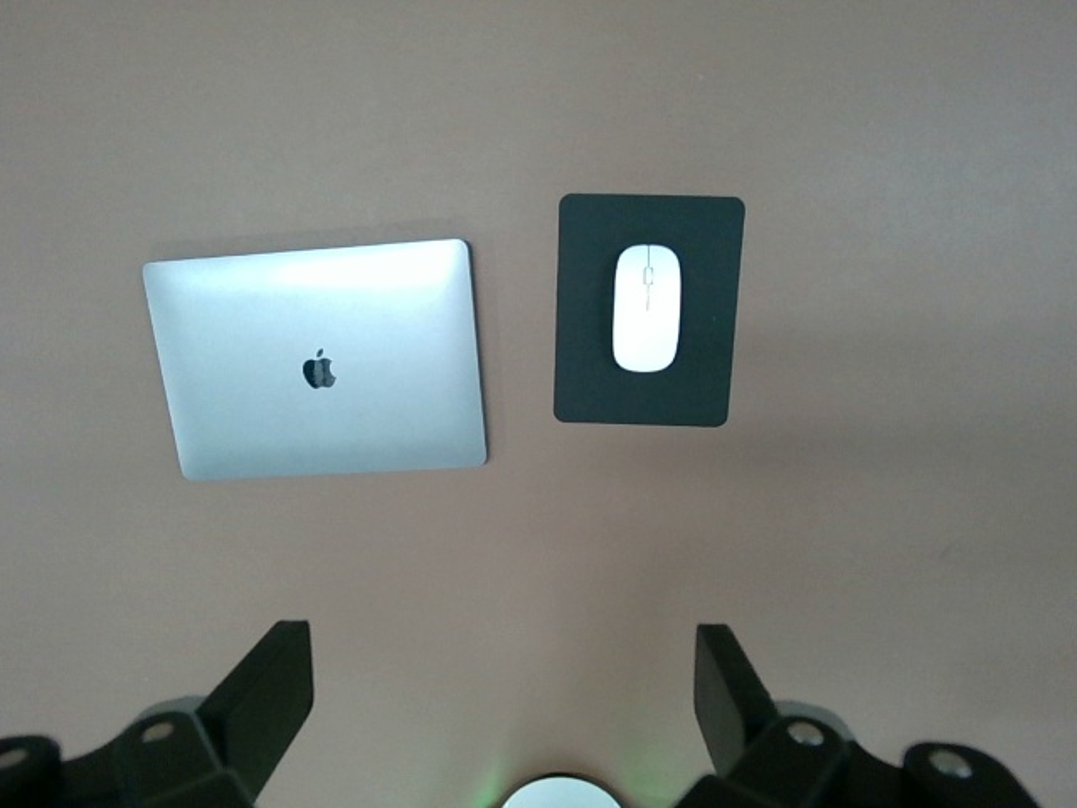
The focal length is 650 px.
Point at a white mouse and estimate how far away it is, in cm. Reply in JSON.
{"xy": [648, 268], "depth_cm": 57.2}
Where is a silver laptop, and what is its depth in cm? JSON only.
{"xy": [312, 361], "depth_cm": 61.3}
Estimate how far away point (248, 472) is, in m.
0.64
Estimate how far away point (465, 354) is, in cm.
60.5
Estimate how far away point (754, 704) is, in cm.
11.7
